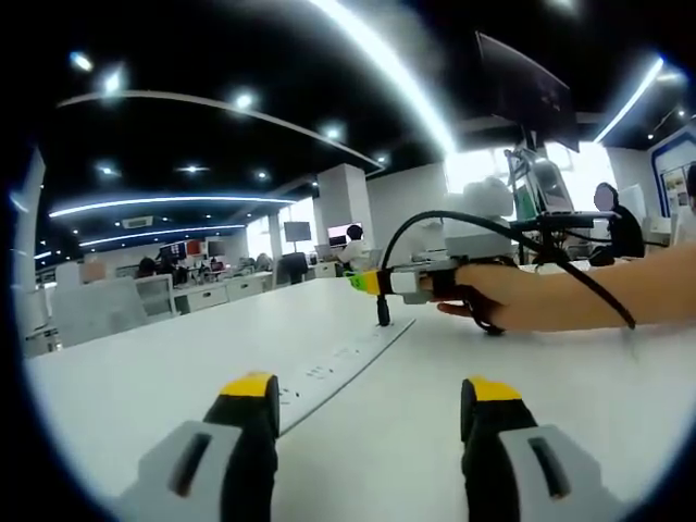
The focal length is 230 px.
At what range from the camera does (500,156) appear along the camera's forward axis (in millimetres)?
3480

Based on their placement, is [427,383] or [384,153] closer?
[427,383]

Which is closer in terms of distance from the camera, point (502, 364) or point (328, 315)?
point (502, 364)

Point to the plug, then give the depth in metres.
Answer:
(383, 311), 0.290 metres

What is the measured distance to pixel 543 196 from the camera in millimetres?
531

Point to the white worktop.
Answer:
[566, 393]

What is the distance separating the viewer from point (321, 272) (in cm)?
290.2

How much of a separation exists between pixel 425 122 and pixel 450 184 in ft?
5.344

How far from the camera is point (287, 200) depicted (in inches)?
221.03

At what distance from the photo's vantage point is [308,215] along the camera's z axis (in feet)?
19.263

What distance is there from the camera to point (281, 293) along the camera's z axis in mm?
740

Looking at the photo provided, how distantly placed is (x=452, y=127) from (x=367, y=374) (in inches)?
158.02

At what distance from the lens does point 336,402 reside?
150mm

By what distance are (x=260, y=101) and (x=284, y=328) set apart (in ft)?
9.594

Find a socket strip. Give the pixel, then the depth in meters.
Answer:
(348, 364), 0.208 meters

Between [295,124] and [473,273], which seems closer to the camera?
[473,273]

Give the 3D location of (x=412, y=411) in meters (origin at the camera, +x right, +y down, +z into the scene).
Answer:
(0.032, 0.095, 0.128)

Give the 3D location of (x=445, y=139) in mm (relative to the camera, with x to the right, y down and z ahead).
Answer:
(1365, -2152, 3236)

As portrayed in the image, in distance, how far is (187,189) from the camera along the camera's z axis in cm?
358.2

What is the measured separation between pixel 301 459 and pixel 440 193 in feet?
16.801
